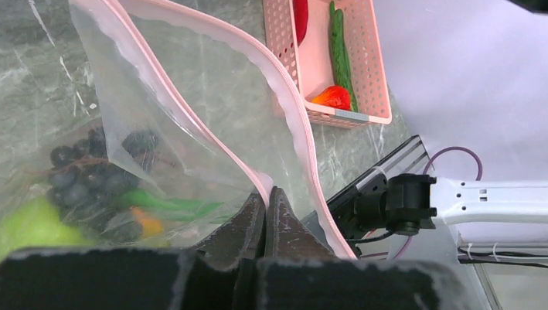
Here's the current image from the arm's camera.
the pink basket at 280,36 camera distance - 52.1 centimeters.
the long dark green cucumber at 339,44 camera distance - 64.1 centimeters.
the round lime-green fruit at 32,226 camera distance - 32.6 centimeters.
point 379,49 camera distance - 60.7 centimeters.
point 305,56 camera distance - 60.4 centimeters.
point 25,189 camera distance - 33.2 centimeters.
